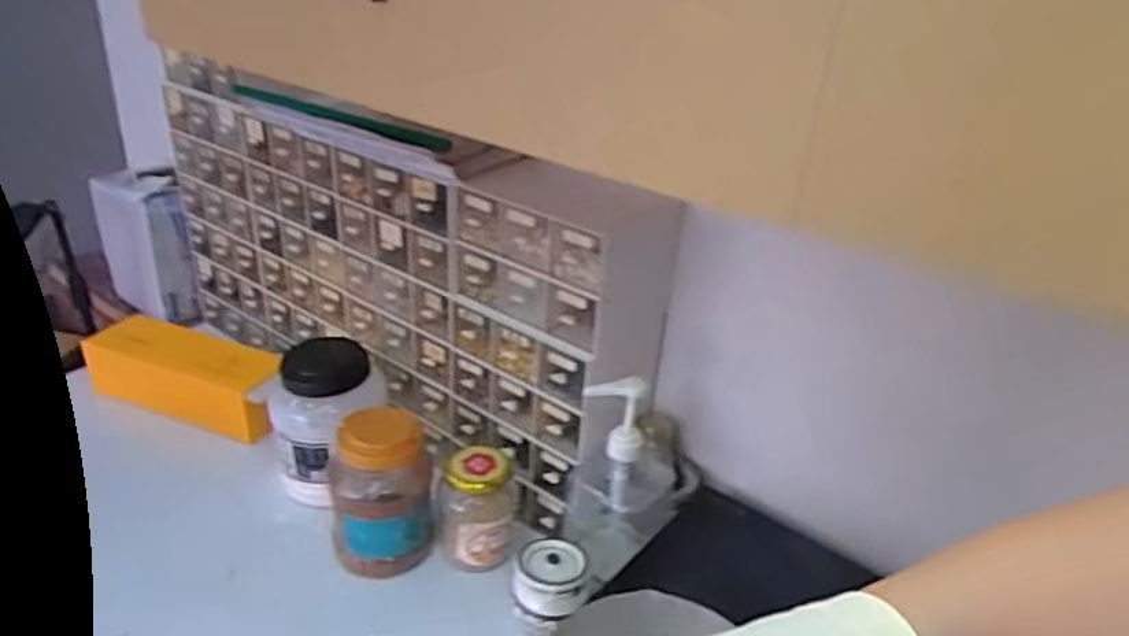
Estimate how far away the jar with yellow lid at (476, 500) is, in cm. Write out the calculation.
Endpoints: (476, 445), (476, 571)
Real size: about 16.4 cm
Size in pixels = 571 - 445 = 126 px
Focal length: about 770 px
Depth = focal length * real size / size in pixels = 770 * 16.4 / 126 = 100.2 cm
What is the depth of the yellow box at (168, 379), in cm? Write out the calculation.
Endpoints: (80, 347), (266, 409)
Real size: about 33.0 cm
Size in pixels = sqrt((266 - 80)^2 + (409 - 347)^2) = 196 px
Depth = focal length * real size / size in pixels = 770 * 33.0 / 196 = 129.6 cm
